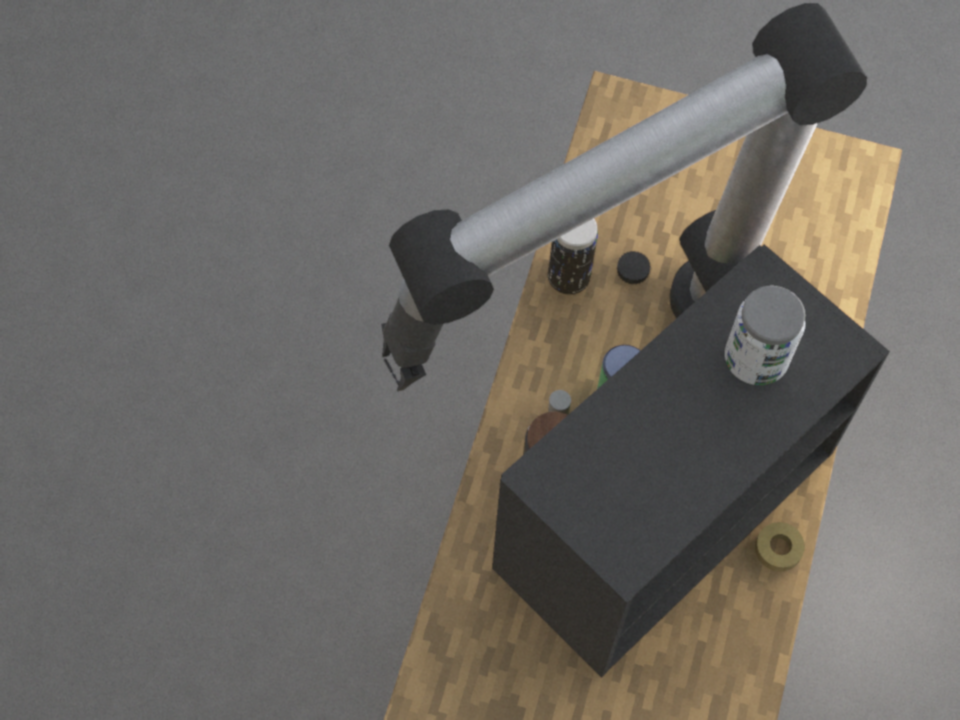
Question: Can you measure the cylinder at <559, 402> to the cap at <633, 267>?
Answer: 0.3 m

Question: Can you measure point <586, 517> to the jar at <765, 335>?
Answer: 0.3 m

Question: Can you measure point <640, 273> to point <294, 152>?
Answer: 1.1 m

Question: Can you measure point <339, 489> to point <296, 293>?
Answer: 0.4 m

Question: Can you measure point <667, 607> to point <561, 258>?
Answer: 0.5 m

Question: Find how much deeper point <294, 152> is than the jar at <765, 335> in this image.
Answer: 1.4 m

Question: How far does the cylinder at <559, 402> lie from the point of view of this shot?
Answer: 2.4 m

